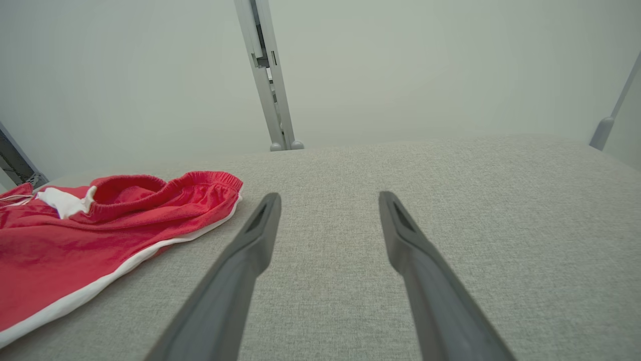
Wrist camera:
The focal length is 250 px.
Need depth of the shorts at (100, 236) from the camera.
It's 9.6 inches away.
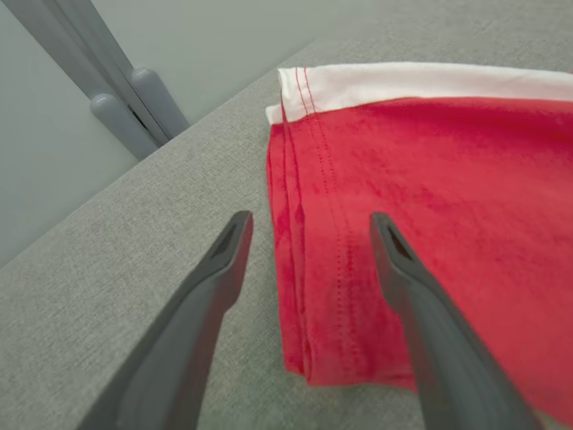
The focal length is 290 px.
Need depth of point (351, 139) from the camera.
It's 6.6 inches away.
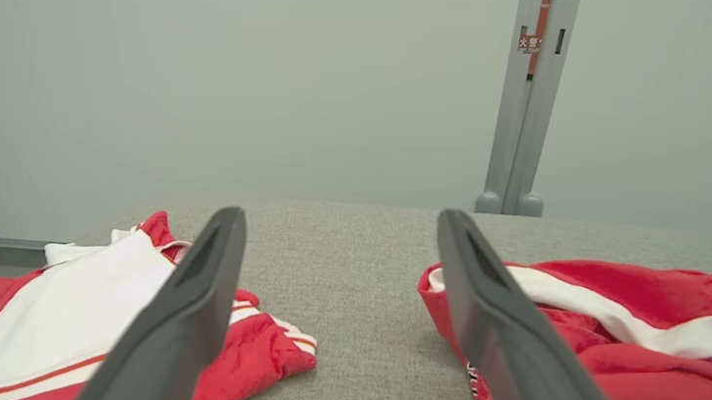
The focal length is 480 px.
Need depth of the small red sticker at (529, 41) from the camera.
It's 27.3 inches away.
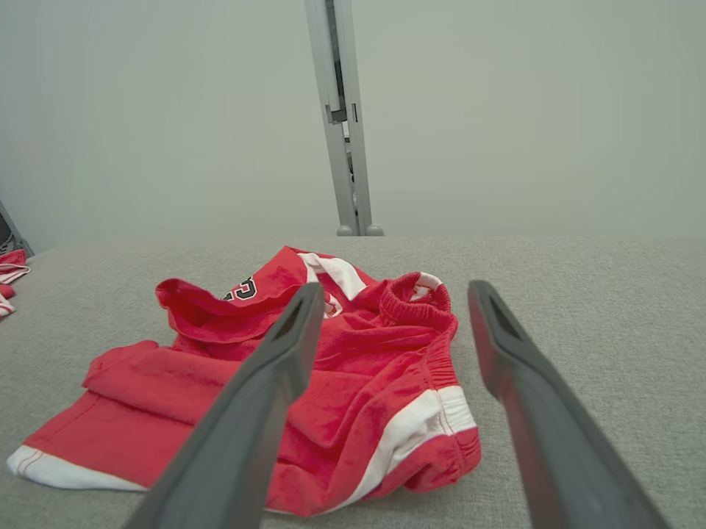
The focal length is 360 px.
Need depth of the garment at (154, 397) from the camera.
It's 9.7 inches away.
